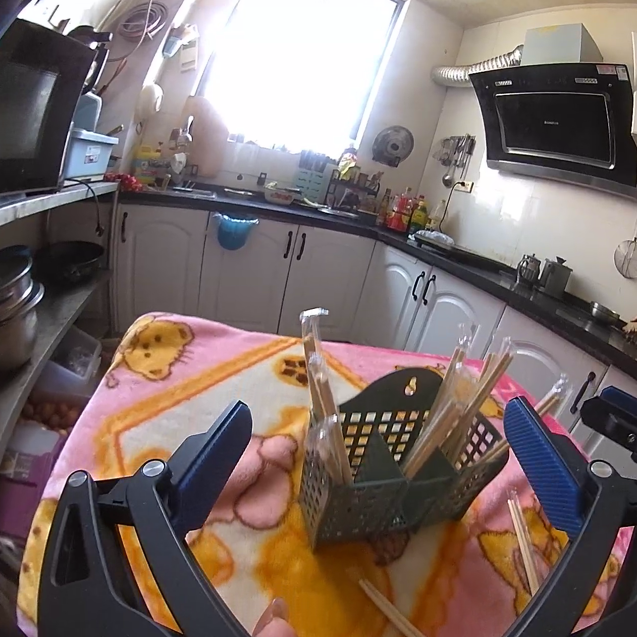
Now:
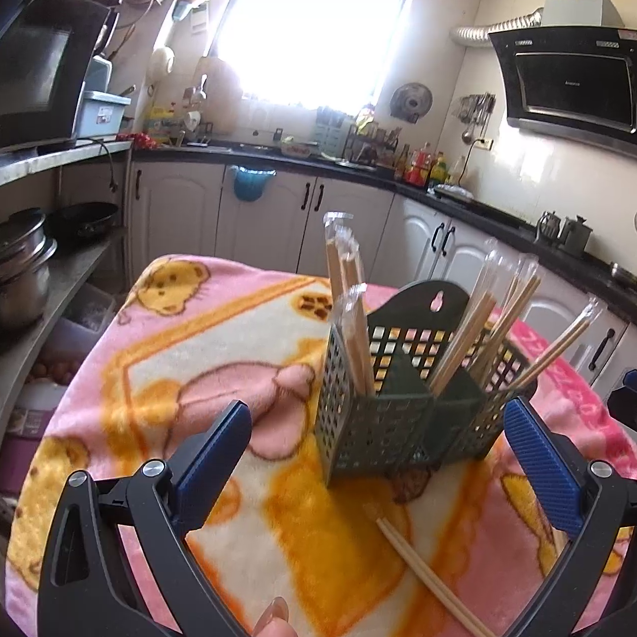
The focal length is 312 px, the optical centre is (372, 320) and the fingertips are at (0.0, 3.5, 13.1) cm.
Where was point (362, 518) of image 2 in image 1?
[346, 580]
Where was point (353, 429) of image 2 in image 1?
[334, 509]
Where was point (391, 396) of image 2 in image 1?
[366, 483]
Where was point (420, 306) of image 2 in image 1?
[394, 390]
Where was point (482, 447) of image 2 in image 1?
[459, 509]
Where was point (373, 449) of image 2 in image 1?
[354, 520]
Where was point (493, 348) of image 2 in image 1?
[467, 420]
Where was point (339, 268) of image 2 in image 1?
[313, 388]
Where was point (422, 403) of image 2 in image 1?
[396, 485]
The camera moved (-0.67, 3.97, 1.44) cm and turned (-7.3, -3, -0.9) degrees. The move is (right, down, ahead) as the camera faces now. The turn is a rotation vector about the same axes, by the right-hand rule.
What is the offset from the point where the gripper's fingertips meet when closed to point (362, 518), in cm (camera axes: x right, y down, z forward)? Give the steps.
Same point in image 1: (346, 580)
Lens distortion: too large to triangulate
Estimated depth: about 21.2 cm
Right of the camera: about -0.8 cm
Down from the camera: about 15.8 cm
Offset = (right, down, depth) - fingertips = (-0.8, 15.8, 21.2) - (0.0, 3.5, 13.1) = (-0.8, 12.3, 8.1) cm
Between the fingers? no
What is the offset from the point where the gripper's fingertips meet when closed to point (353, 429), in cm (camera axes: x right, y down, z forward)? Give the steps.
Same point in image 1: (334, 509)
Lens distortion: too large to triangulate
Estimated depth: about 20.6 cm
Right of the camera: about -1.4 cm
Down from the camera: about 7.5 cm
Offset = (right, down, depth) - fingertips = (-1.4, 7.5, 20.6) - (0.0, 3.5, 13.1) = (-1.4, 4.0, 7.5) cm
Between the fingers? no
